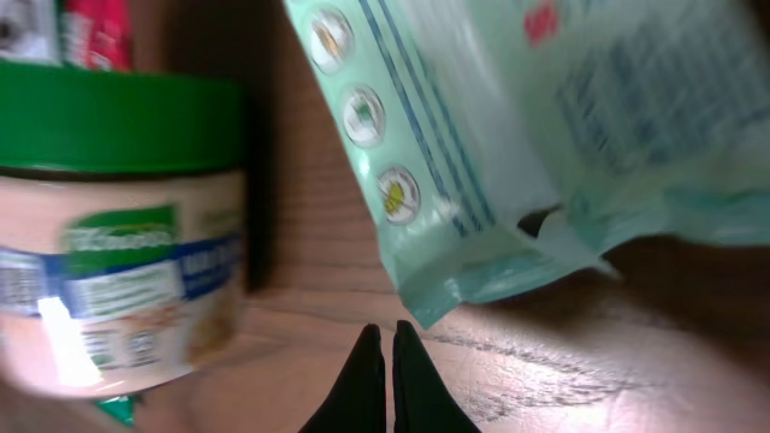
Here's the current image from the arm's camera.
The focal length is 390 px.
[request] Would the gripper still be short of the red packet at column 98, row 19 after advancing 0.15m in the direction it points? (Y/N)
[reply] N
[request] Lateral offset, tool tip to the red packet at column 98, row 19 (m)?
[reply] left 0.114m
[request] Gripper frame: the red packet at column 98, row 19's up/down offset from the tool axis (m)?
[reply] up 0.078m
